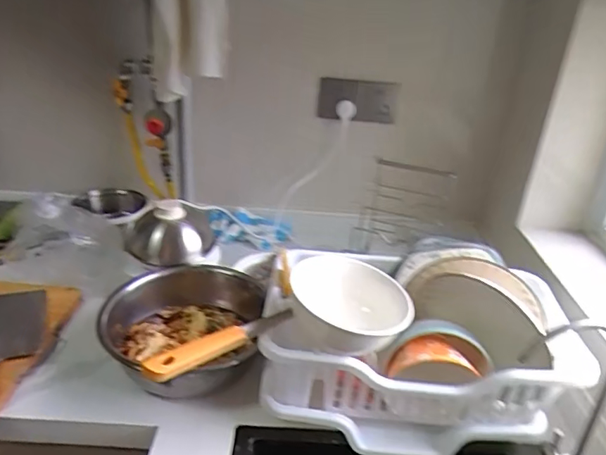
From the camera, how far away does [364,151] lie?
1101 millimetres

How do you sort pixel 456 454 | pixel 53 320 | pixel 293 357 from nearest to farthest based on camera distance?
pixel 293 357, pixel 456 454, pixel 53 320

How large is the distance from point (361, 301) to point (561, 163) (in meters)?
0.561

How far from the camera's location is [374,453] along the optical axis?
0.678 metres

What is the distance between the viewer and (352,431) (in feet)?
2.216

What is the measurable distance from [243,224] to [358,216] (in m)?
0.257

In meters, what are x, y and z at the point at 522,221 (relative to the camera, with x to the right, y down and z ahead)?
(0.461, -0.013, 1.059)

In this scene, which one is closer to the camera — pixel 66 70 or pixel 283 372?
pixel 283 372

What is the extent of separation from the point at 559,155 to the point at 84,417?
0.937m

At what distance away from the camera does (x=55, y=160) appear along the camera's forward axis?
42.95 inches

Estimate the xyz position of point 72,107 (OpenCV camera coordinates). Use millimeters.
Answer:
(-471, -245, 1030)

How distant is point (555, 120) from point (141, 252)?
2.679 feet

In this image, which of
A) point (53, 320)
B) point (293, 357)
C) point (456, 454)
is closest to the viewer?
point (293, 357)

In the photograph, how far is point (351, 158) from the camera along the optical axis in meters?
1.096

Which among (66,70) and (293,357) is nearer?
(293,357)

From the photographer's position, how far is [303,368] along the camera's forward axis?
704mm

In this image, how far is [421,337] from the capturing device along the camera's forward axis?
0.658 meters

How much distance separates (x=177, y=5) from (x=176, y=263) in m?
0.422

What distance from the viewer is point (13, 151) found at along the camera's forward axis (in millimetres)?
1091

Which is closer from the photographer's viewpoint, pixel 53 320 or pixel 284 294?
pixel 284 294

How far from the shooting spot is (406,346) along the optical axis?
66.0 cm

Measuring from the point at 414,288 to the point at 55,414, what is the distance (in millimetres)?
537

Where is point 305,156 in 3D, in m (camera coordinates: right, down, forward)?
(0.006, -0.161, 1.140)
